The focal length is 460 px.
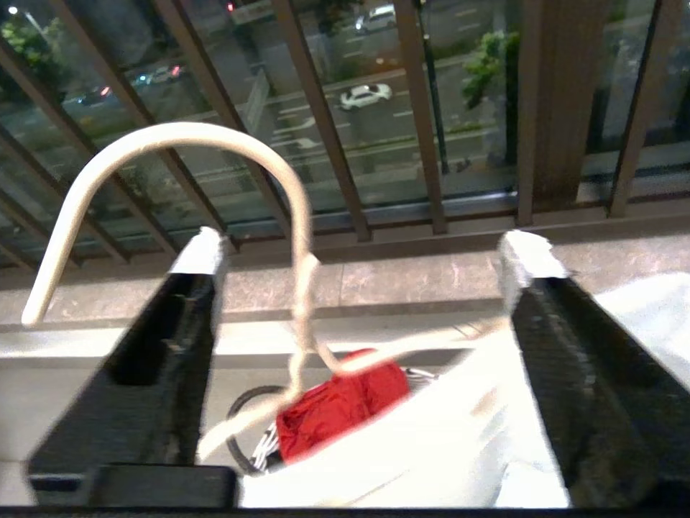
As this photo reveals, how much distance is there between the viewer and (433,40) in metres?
0.560

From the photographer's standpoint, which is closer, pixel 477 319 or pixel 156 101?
pixel 156 101

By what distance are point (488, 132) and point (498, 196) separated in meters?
0.148

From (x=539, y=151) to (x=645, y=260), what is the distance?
24.0cm

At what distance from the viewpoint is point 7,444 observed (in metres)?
1.160

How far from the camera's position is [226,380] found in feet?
3.608

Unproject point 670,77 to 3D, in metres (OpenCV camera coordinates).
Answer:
(0.398, -0.223, 0.583)

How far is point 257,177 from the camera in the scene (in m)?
0.715

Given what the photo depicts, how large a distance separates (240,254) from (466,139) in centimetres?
45.1

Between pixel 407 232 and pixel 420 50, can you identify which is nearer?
pixel 420 50

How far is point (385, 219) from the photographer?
0.828 m

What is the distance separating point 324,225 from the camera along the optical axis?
855 millimetres

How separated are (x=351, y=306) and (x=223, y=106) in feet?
1.267

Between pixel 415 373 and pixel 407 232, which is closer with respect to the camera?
pixel 415 373

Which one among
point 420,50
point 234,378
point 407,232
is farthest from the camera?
point 234,378

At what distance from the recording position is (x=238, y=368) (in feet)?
3.620

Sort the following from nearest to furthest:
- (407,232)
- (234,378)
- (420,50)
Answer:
(420,50), (407,232), (234,378)

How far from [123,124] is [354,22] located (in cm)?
36.9

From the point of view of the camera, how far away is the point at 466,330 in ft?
2.869

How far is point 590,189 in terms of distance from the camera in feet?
2.446

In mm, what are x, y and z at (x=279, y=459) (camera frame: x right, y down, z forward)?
(-95, 289, 665)

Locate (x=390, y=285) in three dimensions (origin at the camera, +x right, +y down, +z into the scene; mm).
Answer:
(77, 47, 806)

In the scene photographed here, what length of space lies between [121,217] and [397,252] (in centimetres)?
51.6
